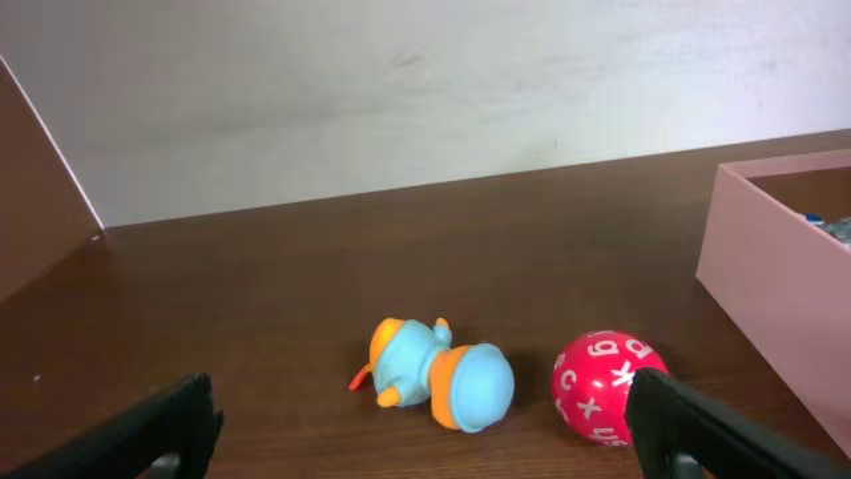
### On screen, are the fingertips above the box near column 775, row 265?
no

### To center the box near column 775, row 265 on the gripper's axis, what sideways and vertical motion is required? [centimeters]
20.9 cm right, 5.3 cm down

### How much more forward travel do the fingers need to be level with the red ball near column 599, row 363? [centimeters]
10.9 cm

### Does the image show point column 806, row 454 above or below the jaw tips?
below

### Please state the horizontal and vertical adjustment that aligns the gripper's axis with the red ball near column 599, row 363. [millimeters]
93 mm right, 90 mm down

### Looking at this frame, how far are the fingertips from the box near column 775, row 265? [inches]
10.4 in

